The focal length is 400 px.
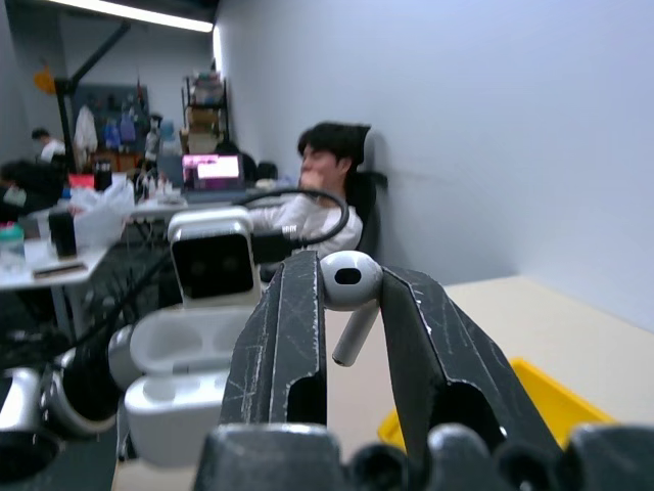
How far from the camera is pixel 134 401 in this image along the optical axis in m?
0.138

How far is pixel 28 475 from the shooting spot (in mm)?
296

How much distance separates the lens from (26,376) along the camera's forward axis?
306mm

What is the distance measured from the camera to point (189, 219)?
216 millimetres

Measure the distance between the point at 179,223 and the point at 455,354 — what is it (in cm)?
17.9

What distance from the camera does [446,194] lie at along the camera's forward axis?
1057 mm

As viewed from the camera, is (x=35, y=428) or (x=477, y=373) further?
(x=35, y=428)

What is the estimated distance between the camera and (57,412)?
0.953 ft

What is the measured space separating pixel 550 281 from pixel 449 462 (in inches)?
33.48

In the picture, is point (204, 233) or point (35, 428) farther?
point (35, 428)

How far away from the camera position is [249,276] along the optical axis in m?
0.222

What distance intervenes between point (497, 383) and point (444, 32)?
1137 mm

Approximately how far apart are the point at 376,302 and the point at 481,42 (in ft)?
3.198

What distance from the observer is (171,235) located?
0.694 ft

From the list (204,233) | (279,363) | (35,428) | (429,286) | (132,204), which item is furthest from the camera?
(132,204)

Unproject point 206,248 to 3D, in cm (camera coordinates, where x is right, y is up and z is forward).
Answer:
(-5.9, -0.2, 21.0)

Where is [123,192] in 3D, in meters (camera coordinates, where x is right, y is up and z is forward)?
(-0.727, 0.190, 1.473)
